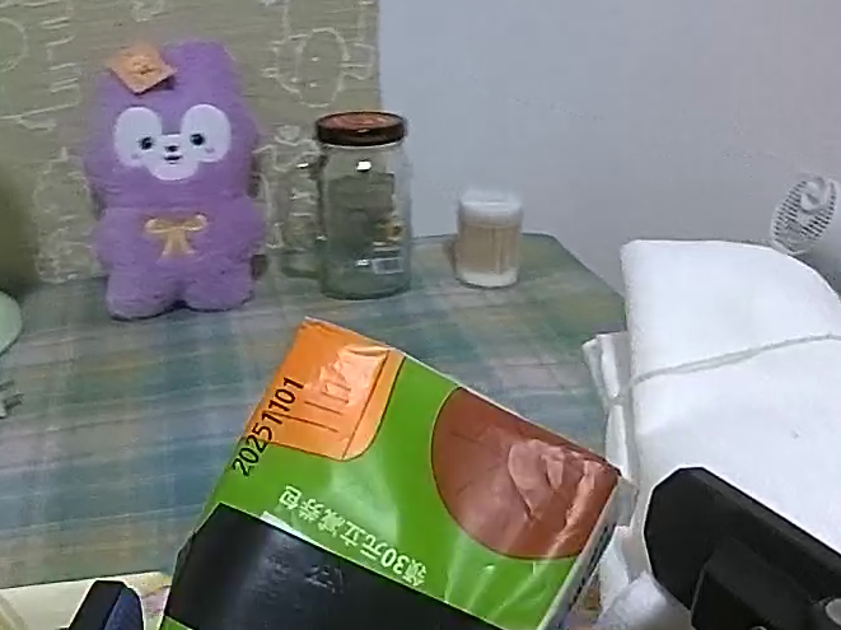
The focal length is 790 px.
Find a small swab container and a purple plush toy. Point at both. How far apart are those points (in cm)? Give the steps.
Small swab container: at (490, 238), depth ≈ 62.0 cm
Purple plush toy: at (178, 194), depth ≈ 58.0 cm
Gap across the image ≈ 24.9 cm
Depth gap = 62.0 - 58.0 = 4.0 cm
Straight-line distance = √(gap across the image² + depth gap²) = √(24.9² + 4.0²) = 25.2 cm
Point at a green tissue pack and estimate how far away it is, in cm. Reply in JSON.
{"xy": [369, 628], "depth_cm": 9.7}
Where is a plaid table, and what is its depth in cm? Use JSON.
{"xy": [102, 423], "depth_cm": 49.4}
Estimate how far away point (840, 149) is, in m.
0.76
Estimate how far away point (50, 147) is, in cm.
63.5
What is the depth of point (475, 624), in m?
0.10
